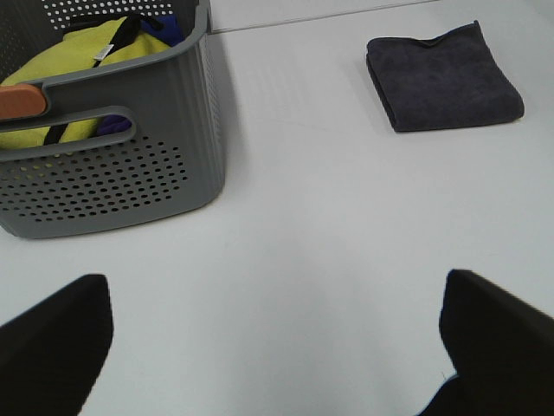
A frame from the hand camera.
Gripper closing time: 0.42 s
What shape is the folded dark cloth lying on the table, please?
The folded dark cloth is roughly rectangular.
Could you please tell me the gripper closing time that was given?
The gripper closing time is 0.42 s.
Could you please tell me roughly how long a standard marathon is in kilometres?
About 42.2 kilometres
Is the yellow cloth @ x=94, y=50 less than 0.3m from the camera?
nope
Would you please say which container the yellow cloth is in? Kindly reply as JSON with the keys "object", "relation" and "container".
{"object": "yellow cloth", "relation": "in", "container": "grey basket"}
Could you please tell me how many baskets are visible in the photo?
One basket
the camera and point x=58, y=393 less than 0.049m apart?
nope
